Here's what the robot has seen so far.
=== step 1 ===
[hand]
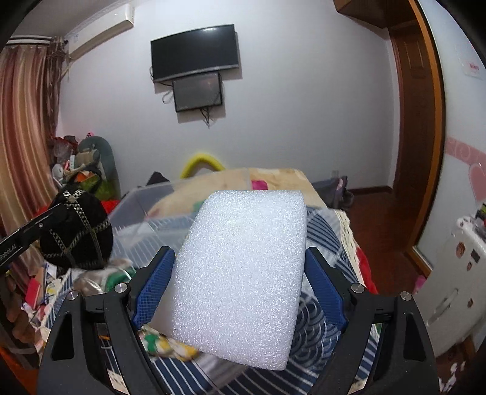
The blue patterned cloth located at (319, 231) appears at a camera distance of 27.0 cm.
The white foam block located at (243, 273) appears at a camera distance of 10.2 cm.
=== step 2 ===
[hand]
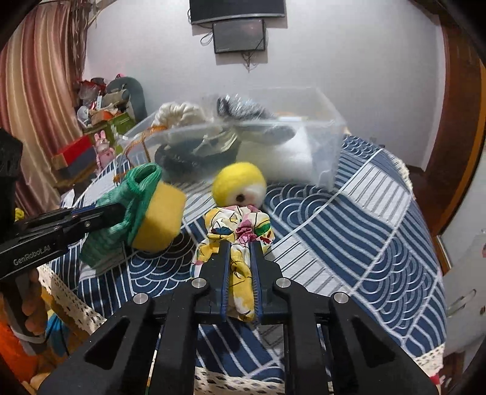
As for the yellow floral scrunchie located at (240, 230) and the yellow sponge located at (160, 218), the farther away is the yellow sponge.
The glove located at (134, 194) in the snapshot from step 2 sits 13.1 cm from the camera.
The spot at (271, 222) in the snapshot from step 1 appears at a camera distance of 13.0 cm.
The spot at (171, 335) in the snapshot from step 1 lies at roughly 8.2 cm from the camera.
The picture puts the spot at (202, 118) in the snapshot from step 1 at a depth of 143.7 cm.
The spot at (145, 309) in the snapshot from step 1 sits 6.8 cm from the camera.
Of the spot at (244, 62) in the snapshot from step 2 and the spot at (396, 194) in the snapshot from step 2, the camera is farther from the spot at (244, 62) in the snapshot from step 2.
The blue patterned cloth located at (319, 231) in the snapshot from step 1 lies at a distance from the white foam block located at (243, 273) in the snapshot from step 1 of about 20.8 cm.
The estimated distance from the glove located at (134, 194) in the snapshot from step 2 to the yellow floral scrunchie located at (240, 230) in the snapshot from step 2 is 8.7 cm.
